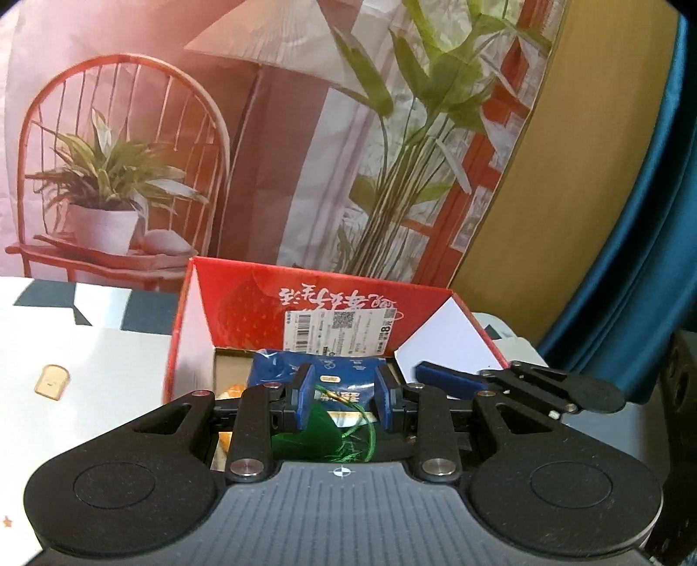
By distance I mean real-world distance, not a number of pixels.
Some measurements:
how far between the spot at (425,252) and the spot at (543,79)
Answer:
0.470 meters
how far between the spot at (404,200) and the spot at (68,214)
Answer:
0.619 meters
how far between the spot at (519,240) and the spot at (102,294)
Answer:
0.787 meters
